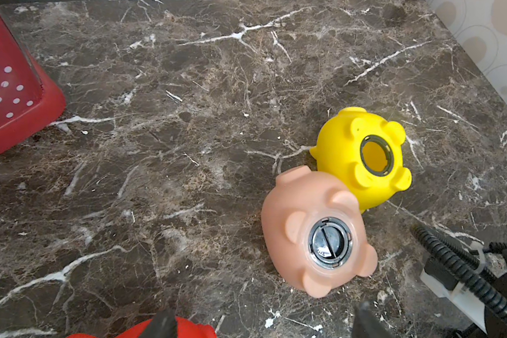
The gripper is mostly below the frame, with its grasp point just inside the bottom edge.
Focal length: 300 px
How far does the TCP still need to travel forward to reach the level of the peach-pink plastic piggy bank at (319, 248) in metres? 0.150
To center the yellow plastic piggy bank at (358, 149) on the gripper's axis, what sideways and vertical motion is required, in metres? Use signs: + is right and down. [+0.106, +0.057]
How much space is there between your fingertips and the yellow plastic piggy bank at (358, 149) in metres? 0.268
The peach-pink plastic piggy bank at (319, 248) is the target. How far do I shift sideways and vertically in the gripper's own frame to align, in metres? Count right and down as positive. [+0.052, +0.109]
